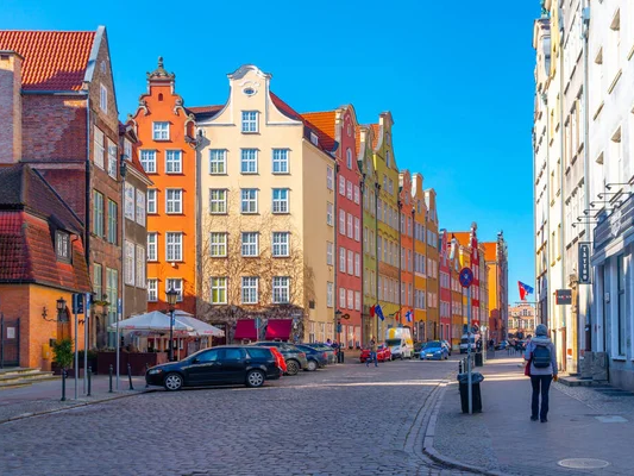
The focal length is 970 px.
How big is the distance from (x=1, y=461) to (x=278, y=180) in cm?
5109

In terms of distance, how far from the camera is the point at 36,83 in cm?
4197

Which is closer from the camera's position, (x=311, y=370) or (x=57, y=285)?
(x=57, y=285)

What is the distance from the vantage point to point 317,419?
18.7 m

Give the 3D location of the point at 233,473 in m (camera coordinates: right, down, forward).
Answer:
(-0.98, 2.75, 11.42)

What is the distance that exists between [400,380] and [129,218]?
19202 mm

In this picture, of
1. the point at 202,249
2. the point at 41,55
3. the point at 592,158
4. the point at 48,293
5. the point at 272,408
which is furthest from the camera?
the point at 202,249

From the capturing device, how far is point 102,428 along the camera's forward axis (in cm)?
1734

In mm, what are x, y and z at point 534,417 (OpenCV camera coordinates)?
(3767, 3099, 16788)

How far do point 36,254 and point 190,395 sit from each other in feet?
36.8

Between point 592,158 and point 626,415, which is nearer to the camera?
point 626,415

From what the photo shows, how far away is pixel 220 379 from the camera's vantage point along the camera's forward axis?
30096 millimetres

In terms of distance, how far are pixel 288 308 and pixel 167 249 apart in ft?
29.3

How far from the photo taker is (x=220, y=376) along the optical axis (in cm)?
3010

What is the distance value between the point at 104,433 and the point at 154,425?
5.02 feet

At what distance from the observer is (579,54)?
3134 cm

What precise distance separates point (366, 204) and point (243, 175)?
54.8 feet

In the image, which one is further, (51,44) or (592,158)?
(51,44)

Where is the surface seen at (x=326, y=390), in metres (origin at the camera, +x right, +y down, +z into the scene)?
(0.28, 4.46, 28.37)

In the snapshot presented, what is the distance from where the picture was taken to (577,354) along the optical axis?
34207 mm

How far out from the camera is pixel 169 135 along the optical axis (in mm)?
63780

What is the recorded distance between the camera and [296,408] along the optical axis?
2157cm

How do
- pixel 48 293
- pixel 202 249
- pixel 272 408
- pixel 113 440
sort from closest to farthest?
1. pixel 113 440
2. pixel 272 408
3. pixel 48 293
4. pixel 202 249
